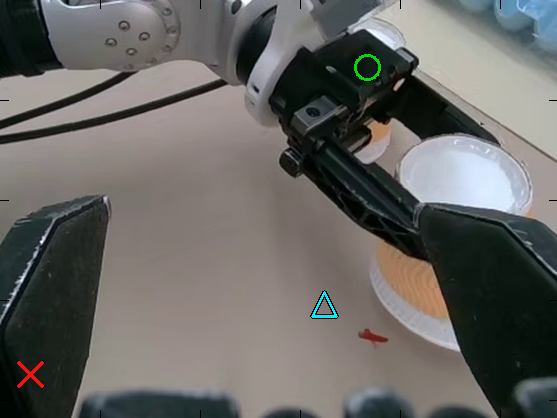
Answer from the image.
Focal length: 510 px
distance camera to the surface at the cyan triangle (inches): 11.2
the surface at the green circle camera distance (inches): 9.3
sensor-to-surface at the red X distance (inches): 2.4
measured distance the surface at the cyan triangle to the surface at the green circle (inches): 5.1
